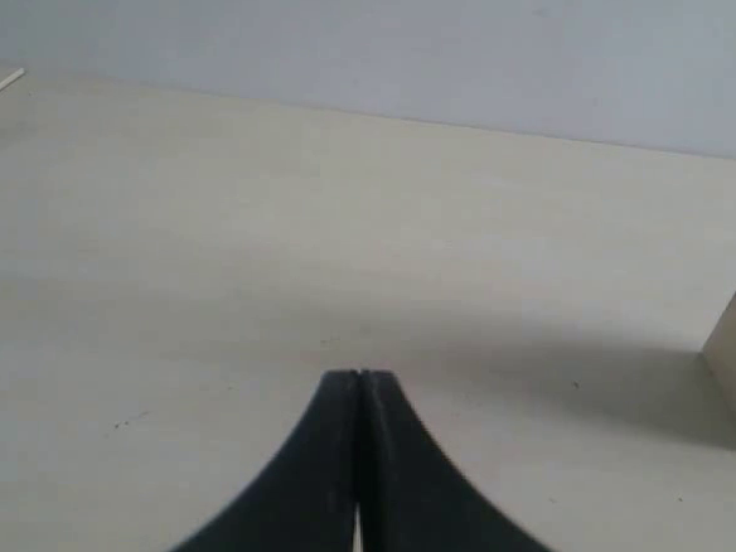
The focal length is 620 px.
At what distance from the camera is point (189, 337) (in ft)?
1.248

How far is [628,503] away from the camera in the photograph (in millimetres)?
325

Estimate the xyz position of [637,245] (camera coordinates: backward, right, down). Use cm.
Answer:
(-52.6, 22.5, -2.6)

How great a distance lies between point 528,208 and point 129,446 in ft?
1.264

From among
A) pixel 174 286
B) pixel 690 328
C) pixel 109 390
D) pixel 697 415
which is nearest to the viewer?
pixel 109 390

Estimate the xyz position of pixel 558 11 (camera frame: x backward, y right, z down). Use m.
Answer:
(-0.592, 0.182, -0.253)

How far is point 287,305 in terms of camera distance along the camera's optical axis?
0.414 metres

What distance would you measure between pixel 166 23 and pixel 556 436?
21.06 inches

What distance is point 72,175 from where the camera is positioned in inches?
20.14

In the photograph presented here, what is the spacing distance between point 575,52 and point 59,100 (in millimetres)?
521

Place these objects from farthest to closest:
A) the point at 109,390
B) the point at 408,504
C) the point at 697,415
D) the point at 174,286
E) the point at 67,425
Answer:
the point at 174,286 → the point at 697,415 → the point at 109,390 → the point at 67,425 → the point at 408,504

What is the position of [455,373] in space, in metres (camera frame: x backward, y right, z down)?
(-0.381, 0.053, 0.059)

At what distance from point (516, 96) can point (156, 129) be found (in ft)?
1.206

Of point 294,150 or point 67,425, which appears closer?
point 67,425

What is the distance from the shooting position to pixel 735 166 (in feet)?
2.213

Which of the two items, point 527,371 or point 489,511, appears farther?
point 527,371

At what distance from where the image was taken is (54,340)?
366 millimetres

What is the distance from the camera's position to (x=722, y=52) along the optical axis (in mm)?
608

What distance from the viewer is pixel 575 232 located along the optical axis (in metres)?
0.532

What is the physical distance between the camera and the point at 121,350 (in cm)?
36.6

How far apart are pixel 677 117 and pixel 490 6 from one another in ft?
0.772

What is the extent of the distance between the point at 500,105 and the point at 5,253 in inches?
19.05

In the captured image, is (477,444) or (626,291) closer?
(477,444)
